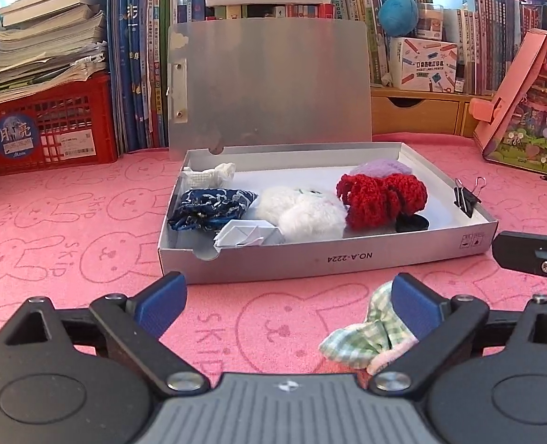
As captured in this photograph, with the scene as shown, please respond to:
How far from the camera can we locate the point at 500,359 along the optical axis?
0.060m

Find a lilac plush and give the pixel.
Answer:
(379, 169)

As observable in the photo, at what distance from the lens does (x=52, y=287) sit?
256 millimetres

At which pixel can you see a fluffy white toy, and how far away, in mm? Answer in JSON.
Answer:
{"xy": [301, 212], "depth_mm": 284}

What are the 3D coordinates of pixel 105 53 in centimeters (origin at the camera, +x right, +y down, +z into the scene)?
(-25.5, -24.6, 43.7)

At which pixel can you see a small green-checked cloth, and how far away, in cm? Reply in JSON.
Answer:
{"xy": [359, 336], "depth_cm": 18.3}

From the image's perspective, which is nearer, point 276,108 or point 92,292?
point 92,292

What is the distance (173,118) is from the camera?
0.491 metres

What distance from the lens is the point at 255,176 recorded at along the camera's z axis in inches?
17.36

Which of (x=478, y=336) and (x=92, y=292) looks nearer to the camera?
(x=478, y=336)

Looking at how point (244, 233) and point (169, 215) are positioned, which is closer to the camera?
point (244, 233)

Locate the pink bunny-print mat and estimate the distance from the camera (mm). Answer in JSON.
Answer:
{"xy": [32, 256], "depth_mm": 291}

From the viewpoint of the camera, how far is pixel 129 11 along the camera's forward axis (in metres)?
0.419

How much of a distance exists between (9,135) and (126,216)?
333 mm

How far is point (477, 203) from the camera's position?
311 millimetres

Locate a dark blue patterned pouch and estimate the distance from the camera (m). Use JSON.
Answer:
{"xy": [208, 206], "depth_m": 0.287}

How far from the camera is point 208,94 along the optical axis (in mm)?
492

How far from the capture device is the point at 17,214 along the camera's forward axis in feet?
1.183

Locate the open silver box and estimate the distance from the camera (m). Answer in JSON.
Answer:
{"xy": [328, 259], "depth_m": 0.267}

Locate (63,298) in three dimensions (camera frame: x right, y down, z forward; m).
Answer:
(-0.173, 0.066, 0.247)

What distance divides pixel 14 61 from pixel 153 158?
29.2cm

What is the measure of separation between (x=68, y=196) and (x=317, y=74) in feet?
1.314

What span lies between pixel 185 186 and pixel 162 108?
21.6cm
